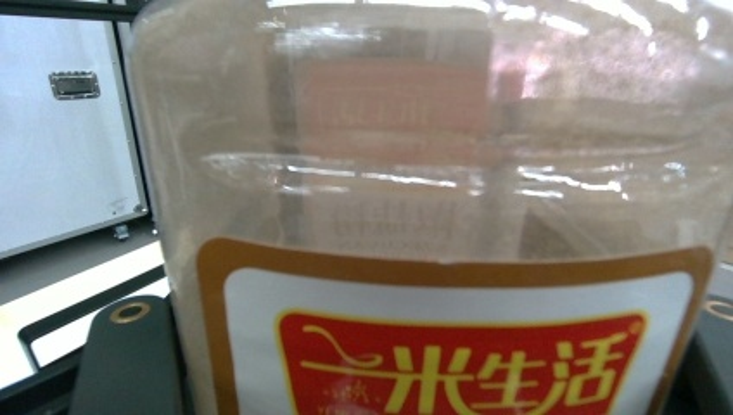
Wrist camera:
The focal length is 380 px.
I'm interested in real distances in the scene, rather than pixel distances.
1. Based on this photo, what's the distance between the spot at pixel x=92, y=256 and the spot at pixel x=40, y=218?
0.24 m
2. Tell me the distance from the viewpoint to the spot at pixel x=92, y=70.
1.51 m
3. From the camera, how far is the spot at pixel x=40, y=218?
1.53 m
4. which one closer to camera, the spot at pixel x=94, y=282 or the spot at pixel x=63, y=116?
the spot at pixel x=94, y=282
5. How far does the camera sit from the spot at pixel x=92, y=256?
1.61 m
